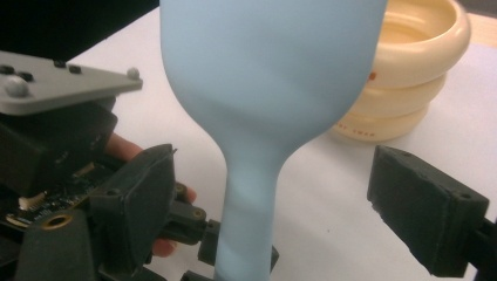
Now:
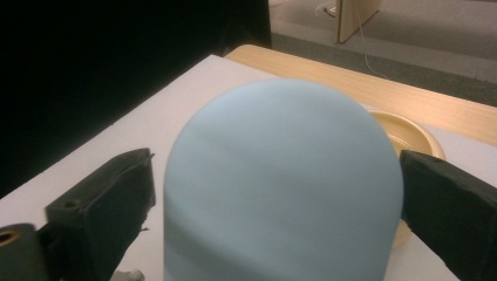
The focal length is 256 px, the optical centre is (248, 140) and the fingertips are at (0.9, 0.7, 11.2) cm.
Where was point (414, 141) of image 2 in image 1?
[433, 18]
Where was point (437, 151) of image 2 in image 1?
[462, 27]
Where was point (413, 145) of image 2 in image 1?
[428, 22]
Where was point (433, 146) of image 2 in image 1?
[459, 17]
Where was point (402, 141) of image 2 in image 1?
[415, 19]
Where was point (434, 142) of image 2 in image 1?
[463, 11]
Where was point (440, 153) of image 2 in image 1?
[462, 34]
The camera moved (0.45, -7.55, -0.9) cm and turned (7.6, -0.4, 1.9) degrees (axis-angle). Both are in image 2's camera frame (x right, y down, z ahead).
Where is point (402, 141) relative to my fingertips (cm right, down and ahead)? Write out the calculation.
Match in image 1: (415, 19)
Lens distortion: small
Without the rotation = (415, 19) rotated by (-7.6, 0.4, -1.9) degrees = (405, 53)
Disparity in y = 53 - 141 = -88 px
Pixels from centre = 53 - 140 = -87 px
Depth = (focal length * move down - pixels from centre * move ahead) / disparity = (256 * (-7.55) - (-87) * (-0.9)) / (-88) = (-1932.8 - 78.3) / (-88) = -2011.1 / (-88) = 22.9 cm
Right of the camera: about 14.0 cm
Down from the camera: about 0.1 cm
From the fingertips = (right, down, depth) - fingertips = (14.0, 0.1, 22.9) - (0.9, 0.7, 11.2) = (13.1, -0.6, 11.7) cm
If I closed now, would that point be between the fingertips? no
